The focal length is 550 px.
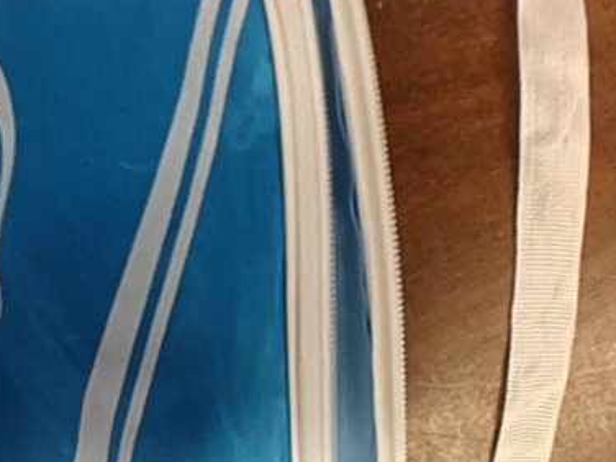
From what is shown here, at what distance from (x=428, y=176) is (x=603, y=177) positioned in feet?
0.170

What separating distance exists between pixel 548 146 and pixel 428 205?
0.038m

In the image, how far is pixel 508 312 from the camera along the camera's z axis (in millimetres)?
142

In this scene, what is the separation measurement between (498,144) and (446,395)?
68 mm

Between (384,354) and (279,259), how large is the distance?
0.036 m

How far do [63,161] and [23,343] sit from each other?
0.050m

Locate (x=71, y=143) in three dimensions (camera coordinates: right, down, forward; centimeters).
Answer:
(-5.9, -2.2, 12.8)

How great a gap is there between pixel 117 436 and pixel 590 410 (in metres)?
0.134

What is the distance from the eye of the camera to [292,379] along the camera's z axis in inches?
5.28

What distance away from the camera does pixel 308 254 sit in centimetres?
13.2

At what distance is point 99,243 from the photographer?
0.131m

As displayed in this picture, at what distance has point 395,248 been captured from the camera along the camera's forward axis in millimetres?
140

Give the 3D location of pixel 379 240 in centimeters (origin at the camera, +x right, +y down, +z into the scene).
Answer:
(1.8, 0.2, 13.5)

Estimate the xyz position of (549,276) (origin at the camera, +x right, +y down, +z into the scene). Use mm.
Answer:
(66, 12, 140)

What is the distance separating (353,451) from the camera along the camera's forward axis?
136 millimetres

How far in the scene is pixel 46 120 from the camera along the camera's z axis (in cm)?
12.7

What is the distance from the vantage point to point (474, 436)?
0.143 m

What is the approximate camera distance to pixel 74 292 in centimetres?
13.2
